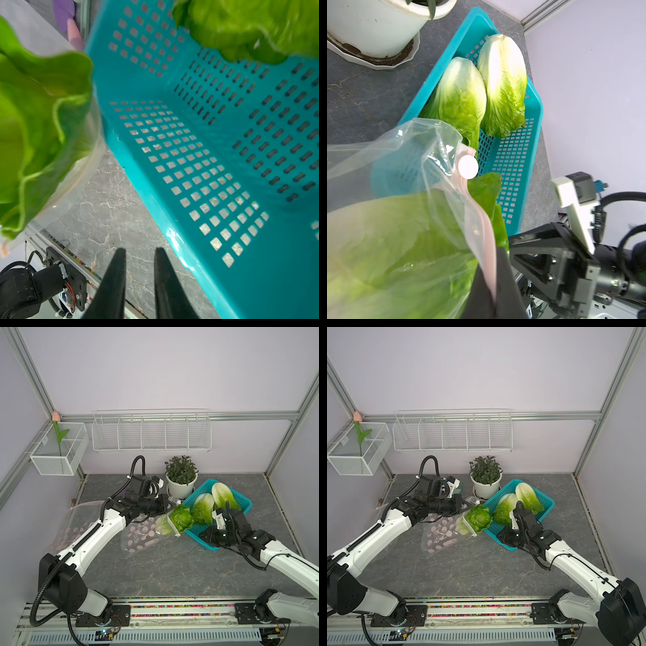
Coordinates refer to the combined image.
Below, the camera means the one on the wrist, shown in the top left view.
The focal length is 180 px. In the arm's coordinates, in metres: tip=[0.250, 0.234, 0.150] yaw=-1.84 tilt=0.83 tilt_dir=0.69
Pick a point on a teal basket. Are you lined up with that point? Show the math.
Teal basket: pixel (241, 140)
Going straight down, the gripper lands at: (174, 237)
Offset right in the picture ≈ 0.015 m
Offset up in the picture ≈ 0.065 m
Picture right, in the arm's axes = (cos(yaw), sin(yaw)) = (cos(-1.84), sin(-1.84)) = (-0.266, -0.964)
Picture up, in the arm's axes = (-sin(yaw), cos(yaw)) = (0.964, -0.266)
Move = offset right × picture right + offset up × picture up = 0.015 × (-0.266, -0.964) + 0.065 × (0.964, -0.266) = (0.059, -0.032) m
Target = tip + move = (0.250, 0.234) + (0.059, -0.032) = (0.309, 0.202) m
Length of the move = √(0.059² + (-0.032)²) = 0.067 m
Lined up (within 0.02 m)? 0.067 ≥ 0.02, so no
